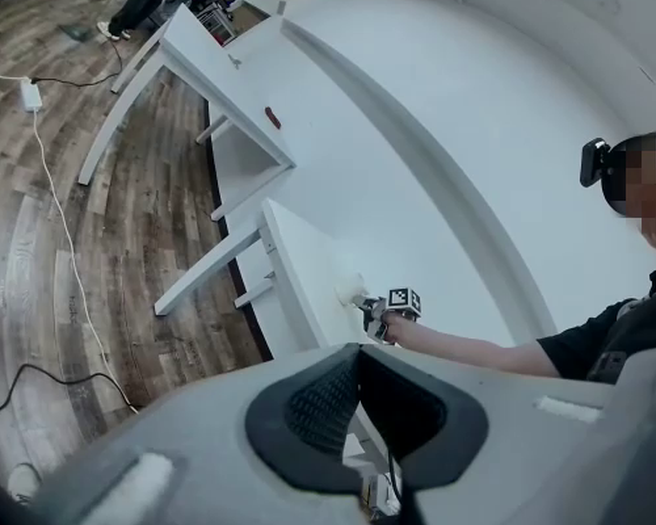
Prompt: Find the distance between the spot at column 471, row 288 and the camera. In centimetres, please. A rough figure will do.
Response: The depth is 79 cm.

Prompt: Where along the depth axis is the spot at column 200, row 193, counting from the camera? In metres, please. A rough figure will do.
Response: 1.33 m, roughly.

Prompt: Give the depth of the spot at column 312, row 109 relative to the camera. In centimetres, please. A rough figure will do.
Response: 122 cm or so.

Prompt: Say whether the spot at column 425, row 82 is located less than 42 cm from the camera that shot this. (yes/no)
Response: No

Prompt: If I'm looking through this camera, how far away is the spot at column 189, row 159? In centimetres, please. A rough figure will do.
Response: 135 cm, roughly.

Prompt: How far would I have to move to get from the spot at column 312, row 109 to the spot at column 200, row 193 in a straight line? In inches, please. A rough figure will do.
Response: About 41 in, straight-line.

